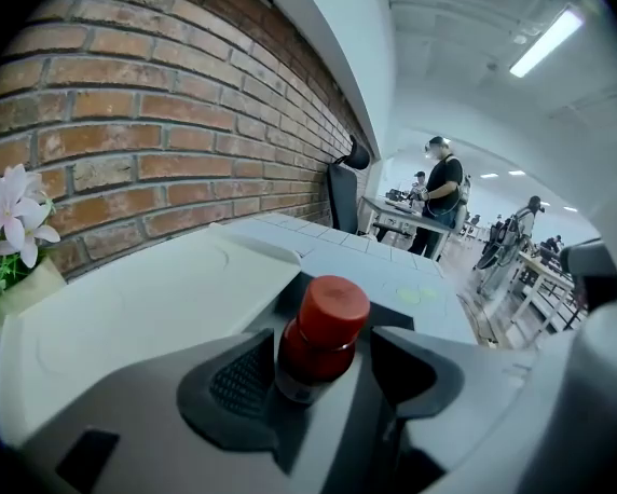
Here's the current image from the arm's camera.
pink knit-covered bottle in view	False
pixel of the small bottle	column 324, row 323
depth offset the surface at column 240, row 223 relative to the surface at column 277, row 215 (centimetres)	-14
